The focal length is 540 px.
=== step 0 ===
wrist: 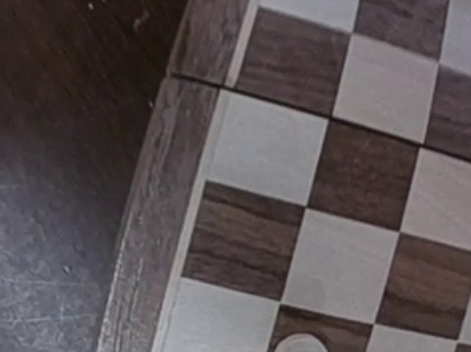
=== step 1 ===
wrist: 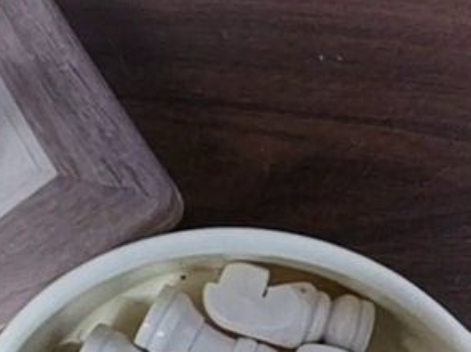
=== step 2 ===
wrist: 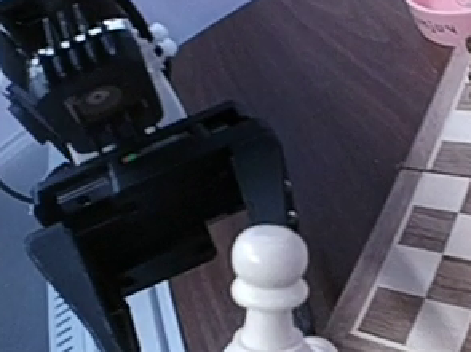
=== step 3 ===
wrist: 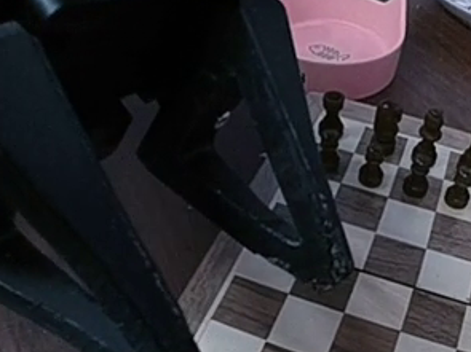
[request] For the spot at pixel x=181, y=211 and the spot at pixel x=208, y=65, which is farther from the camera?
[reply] The spot at pixel x=181, y=211
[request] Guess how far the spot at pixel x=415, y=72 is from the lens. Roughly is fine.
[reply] 45cm
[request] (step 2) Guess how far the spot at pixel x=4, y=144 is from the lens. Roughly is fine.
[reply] 78cm
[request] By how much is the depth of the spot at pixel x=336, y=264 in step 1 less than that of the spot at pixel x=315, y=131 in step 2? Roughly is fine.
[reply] 36cm
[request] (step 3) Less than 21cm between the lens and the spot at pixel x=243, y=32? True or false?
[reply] True
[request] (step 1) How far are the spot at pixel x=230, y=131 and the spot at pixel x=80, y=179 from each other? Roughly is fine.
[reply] 5cm
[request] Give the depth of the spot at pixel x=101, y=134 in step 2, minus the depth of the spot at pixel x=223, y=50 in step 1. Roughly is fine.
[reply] 3cm
